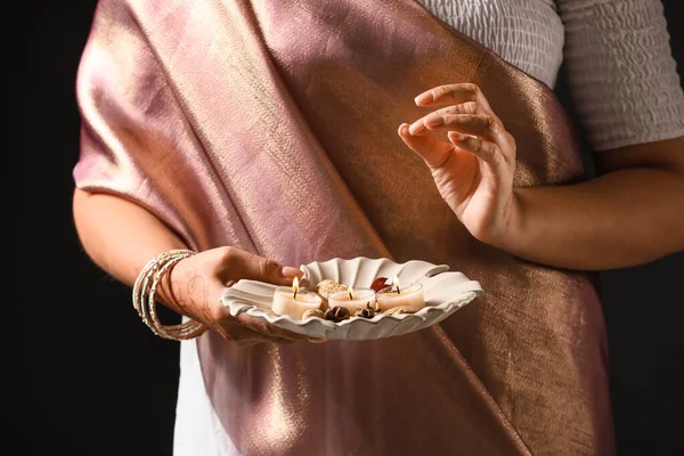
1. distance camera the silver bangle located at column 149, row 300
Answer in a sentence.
In camera coordinates, the silver bangle located at column 149, row 300 has a depth of 155 cm.
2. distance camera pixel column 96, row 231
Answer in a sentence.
In camera coordinates, pixel column 96, row 231 has a depth of 162 cm.
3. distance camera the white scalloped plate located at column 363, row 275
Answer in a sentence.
In camera coordinates, the white scalloped plate located at column 363, row 275 has a depth of 149 cm.
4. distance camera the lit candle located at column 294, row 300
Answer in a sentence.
In camera coordinates, the lit candle located at column 294, row 300 has a depth of 139 cm.
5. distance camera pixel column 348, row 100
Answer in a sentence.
In camera coordinates, pixel column 348, row 100 has a depth of 159 cm.
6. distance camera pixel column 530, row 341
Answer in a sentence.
In camera coordinates, pixel column 530, row 341 has a depth of 160 cm.
